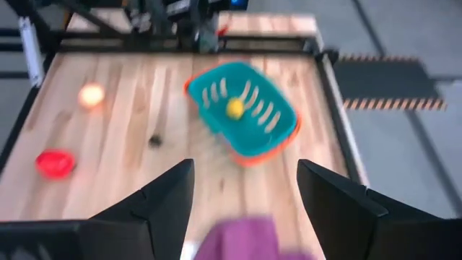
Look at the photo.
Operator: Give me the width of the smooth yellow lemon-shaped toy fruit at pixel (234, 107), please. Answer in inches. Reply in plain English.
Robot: My estimate is 1.7 inches.
